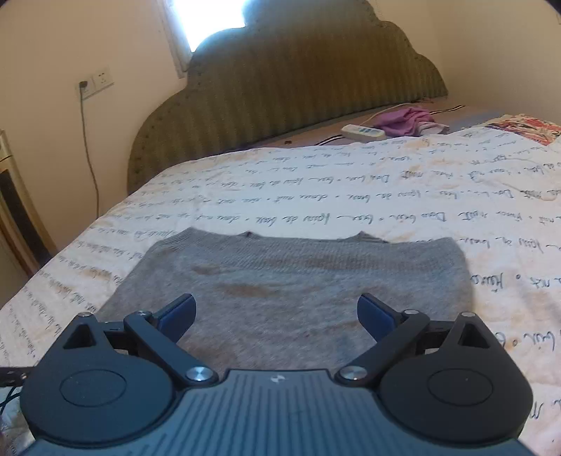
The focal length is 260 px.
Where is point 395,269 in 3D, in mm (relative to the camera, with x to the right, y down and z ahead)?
(118, 33, 242)

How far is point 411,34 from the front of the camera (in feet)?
3.995

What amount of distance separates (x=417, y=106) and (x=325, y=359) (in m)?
1.572

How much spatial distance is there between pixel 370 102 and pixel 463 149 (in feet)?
3.226

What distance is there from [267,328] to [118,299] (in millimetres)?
225

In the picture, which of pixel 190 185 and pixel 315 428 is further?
pixel 190 185

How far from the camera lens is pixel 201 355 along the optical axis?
0.214m

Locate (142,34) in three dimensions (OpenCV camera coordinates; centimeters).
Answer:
(-57.6, -86.3, 75.9)

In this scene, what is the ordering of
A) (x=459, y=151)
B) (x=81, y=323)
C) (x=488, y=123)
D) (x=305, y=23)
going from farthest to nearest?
(x=305, y=23) → (x=488, y=123) → (x=459, y=151) → (x=81, y=323)

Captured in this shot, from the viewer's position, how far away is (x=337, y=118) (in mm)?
1219

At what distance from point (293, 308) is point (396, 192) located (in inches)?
10.31

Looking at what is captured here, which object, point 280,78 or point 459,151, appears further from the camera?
point 280,78

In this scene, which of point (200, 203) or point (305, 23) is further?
point (305, 23)

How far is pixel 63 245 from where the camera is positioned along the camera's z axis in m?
0.844

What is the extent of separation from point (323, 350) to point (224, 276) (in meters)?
0.158

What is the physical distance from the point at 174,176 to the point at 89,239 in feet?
1.111

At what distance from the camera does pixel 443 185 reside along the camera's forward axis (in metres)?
0.360

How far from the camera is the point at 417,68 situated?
129.2 cm

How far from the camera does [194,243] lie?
38.6 centimetres

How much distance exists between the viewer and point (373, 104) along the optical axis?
49.78 inches

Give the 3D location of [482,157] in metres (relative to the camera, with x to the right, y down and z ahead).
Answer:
(0.413, -0.158, 0.393)

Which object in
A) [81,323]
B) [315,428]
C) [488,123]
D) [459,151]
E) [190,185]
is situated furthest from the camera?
[488,123]

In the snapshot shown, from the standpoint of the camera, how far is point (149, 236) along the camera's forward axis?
0.467 m
